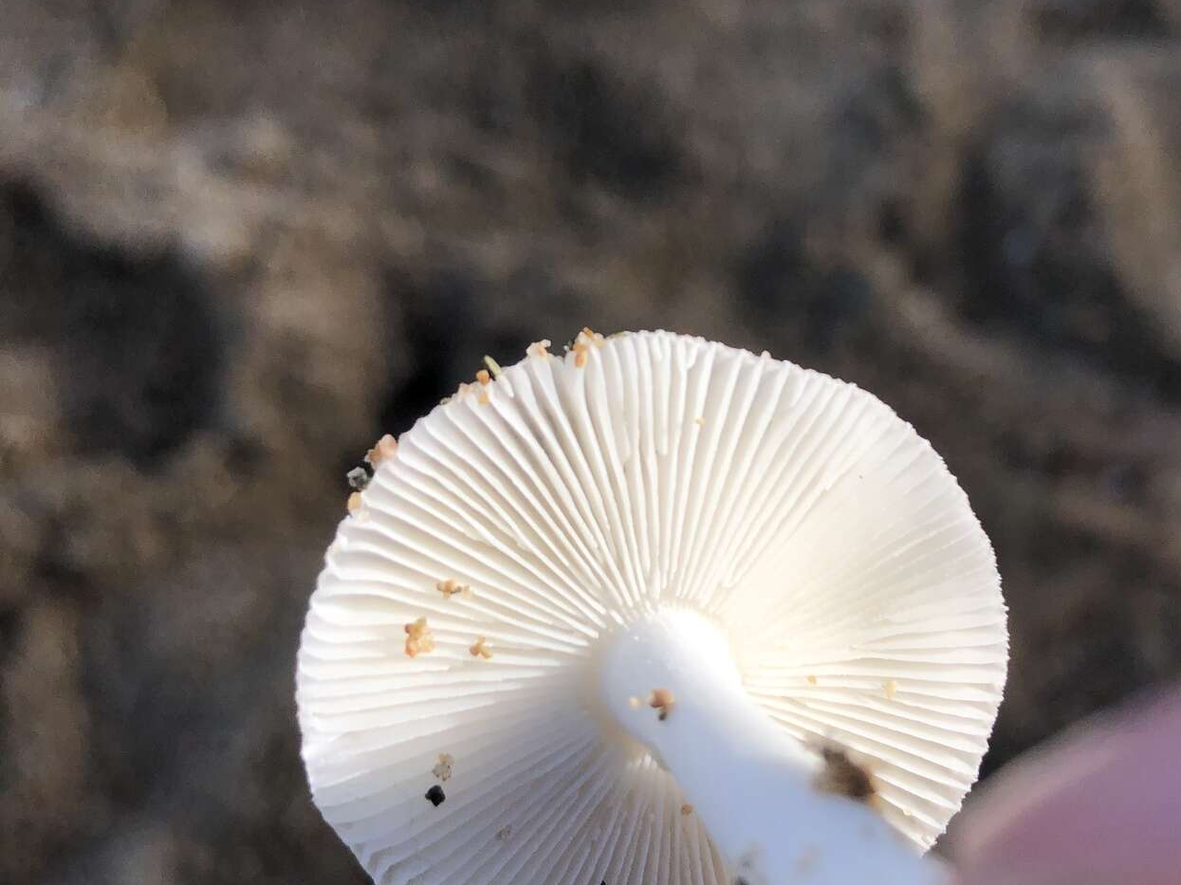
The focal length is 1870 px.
What's the camera depth reading for the mushroom cap? 7.3 centimetres
For this image, determine the depth of the white stem near x=804, y=853. 6.5 centimetres
